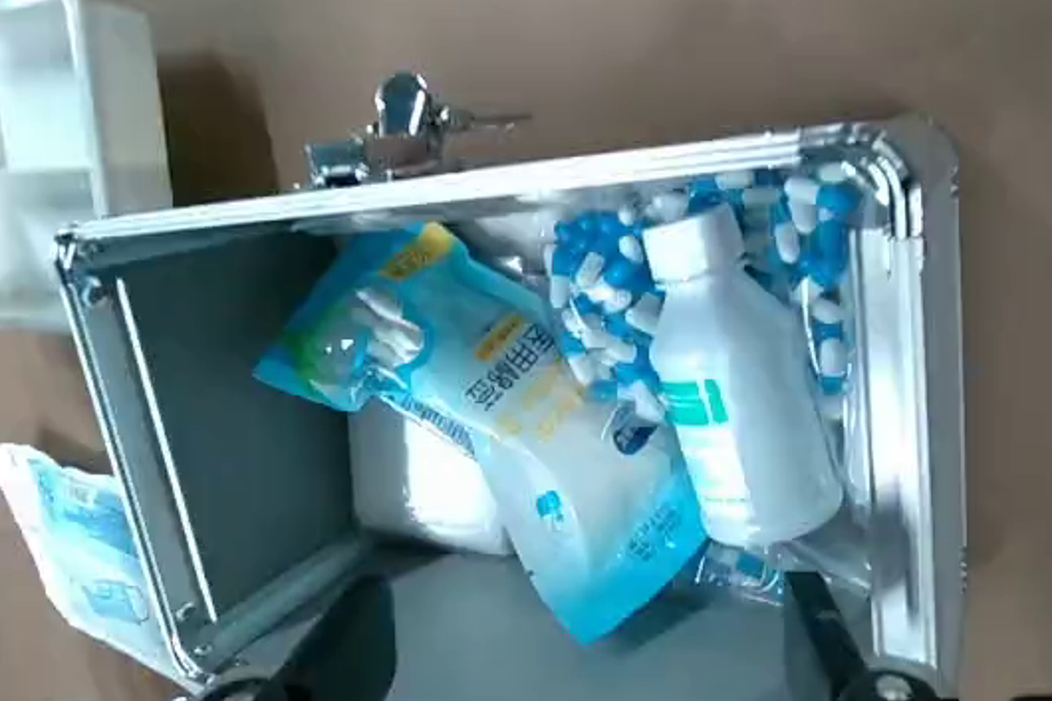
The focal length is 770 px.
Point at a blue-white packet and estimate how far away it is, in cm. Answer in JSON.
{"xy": [409, 324], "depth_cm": 26.5}
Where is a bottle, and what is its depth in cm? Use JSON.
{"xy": [727, 350], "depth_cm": 21.9}
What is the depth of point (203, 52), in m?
0.349
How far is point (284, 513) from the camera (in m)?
0.295
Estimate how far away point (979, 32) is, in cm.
21.8
